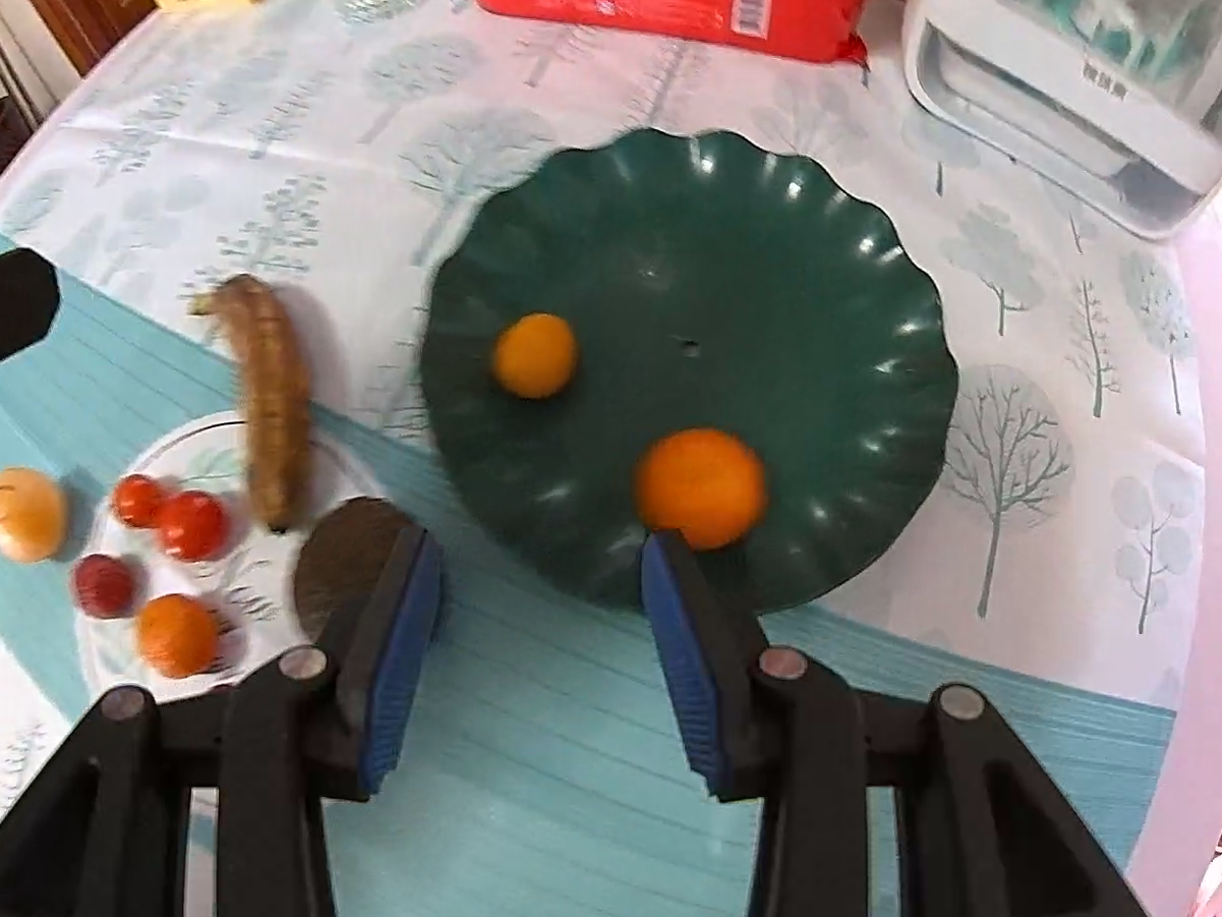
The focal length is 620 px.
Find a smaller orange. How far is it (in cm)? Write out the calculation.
Position in the image: (534, 355)
Endpoints: (491, 356), (579, 356)
Size in pixels = 579 − 491 = 88 px
Actual size ≈ 3.7 cm
Distance = focal length × actual size / size in pixels = 620 × 3.7 / 88 = 26.1 cm
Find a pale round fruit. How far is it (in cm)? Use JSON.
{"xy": [21, 512], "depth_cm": 23.7}
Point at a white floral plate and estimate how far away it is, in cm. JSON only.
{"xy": [192, 441], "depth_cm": 29.3}
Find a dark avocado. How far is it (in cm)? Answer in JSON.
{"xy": [344, 562], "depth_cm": 20.6}
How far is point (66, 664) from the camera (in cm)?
24.3
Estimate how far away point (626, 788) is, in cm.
20.6
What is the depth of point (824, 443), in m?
0.246
